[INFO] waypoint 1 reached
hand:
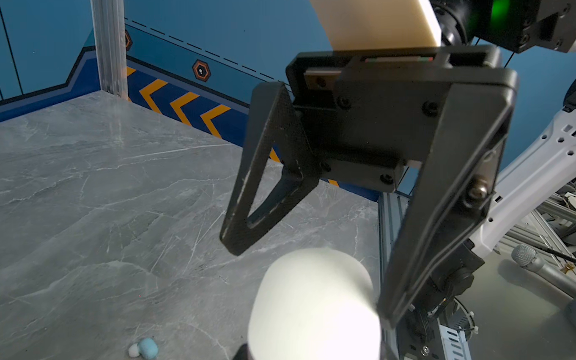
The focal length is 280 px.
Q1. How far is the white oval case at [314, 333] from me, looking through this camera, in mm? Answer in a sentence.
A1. From where the picture was taken, the white oval case at [314, 333] is about 78 millimetres away.

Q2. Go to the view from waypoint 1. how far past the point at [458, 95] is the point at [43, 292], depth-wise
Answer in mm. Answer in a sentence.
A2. The depth gap between the point at [458, 95] and the farther point at [43, 292] is 243 millimetres.

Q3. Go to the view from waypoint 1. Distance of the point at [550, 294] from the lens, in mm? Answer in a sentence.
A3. The range from the camera to the point at [550, 294] is 564 millimetres.

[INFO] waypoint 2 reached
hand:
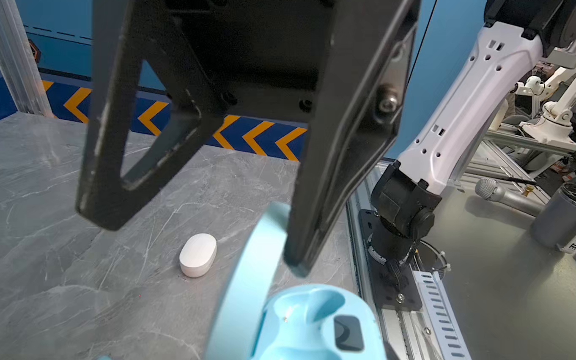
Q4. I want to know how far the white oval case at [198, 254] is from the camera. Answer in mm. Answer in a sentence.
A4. Measured from the camera, the white oval case at [198, 254] is 390 millimetres away.

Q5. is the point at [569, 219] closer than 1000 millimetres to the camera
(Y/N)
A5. Y

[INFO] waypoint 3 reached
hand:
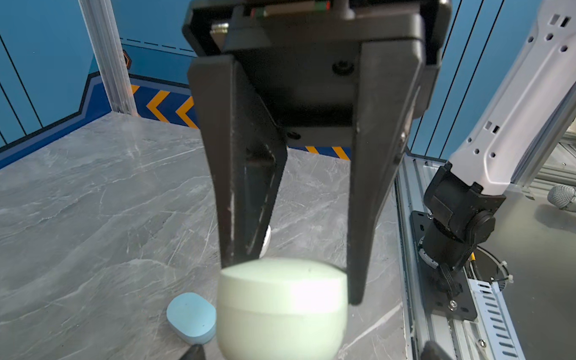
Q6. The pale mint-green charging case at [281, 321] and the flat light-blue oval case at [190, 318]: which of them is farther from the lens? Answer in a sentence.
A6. Of the pale mint-green charging case at [281, 321] and the flat light-blue oval case at [190, 318], the one with the larger depth is the flat light-blue oval case.

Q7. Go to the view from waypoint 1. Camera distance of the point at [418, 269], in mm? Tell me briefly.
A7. The camera depth at the point at [418, 269] is 99 millimetres.

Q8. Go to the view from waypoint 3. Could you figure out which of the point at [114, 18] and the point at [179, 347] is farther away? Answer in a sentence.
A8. Seen from the camera, of the point at [114, 18] and the point at [179, 347] the further one is the point at [114, 18].

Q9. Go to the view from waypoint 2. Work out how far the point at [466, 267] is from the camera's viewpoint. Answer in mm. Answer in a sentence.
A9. The point at [466, 267] has a depth from the camera of 465 millimetres.

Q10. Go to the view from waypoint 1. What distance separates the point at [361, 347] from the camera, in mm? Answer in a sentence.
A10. The camera sees the point at [361, 347] at a depth of 75 millimetres.

